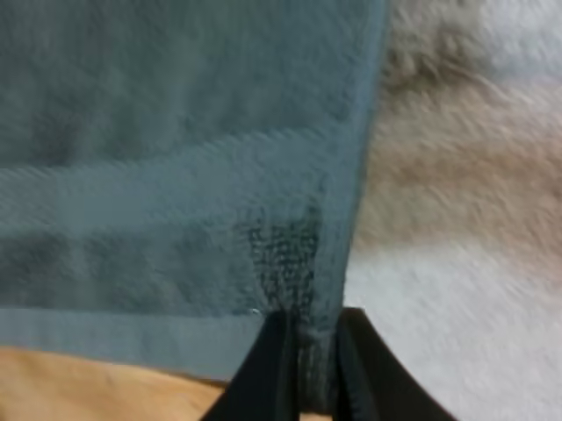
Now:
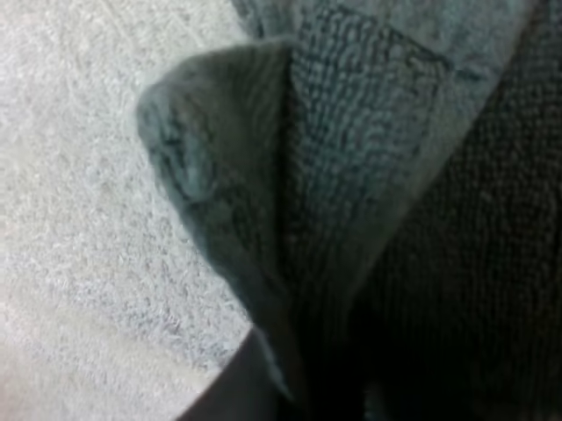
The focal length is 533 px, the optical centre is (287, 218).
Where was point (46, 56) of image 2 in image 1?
out of view
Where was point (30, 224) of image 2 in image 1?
out of view
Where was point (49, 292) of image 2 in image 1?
out of view
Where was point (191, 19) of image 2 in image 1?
out of view
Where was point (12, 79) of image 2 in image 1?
out of view
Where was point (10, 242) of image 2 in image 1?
out of view
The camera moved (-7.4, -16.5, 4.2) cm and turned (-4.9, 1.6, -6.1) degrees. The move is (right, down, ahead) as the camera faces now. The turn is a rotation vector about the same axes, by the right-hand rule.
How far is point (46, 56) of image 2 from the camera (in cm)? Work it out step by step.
In image 1: out of view, so can't triangulate
Estimated depth ≈ 20.8 cm
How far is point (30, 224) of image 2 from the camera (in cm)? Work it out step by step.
In image 1: out of view, so can't triangulate
Estimated depth ≈ 25.4 cm
